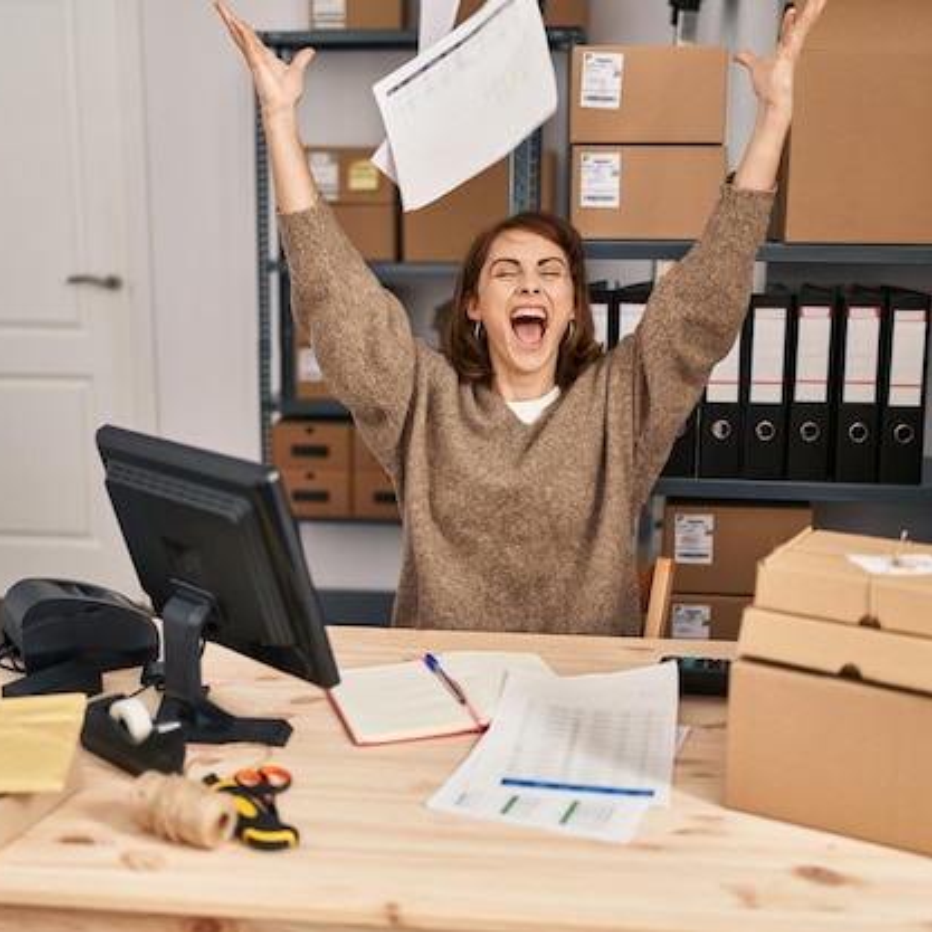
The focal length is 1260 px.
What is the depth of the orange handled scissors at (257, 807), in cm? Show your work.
Edges: (202, 780), (292, 780)
Actual span parallel to the image plane ~ 8.4 cm
Apparent span = 292 - 202 = 90 px
Depth = focal length * actual span / apparent span = 1260 * 8.4 / 90 = 117.6 cm
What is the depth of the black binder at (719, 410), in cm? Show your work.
Edges: (740, 327), (733, 478)
Actual span parallel to the image plane ~ 31.7 cm
Apparent span = sqrt((740 - 733)**2 + (478 - 327)**2) = 151 px
Depth = focal length * actual span / apparent span = 1260 * 31.7 / 151 = 264.5 cm
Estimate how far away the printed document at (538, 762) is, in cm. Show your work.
Edges: (428, 800), (669, 798)
Actual span parallel to the image plane ~ 24.9 cm
Apparent span = sqrt((669 - 428)**2 + (800 - 798)**2) = 241 px
Depth = focal length * actual span / apparent span = 1260 * 24.9 / 241 = 130.2 cm
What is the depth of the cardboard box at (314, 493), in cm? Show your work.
Edges: (286, 493), (350, 493)
Actual span parallel to the image plane ~ 17.8 cm
Apparent span = 350 - 286 = 64 px
Depth = focal length * actual span / apparent span = 1260 * 17.8 / 64 = 350.4 cm
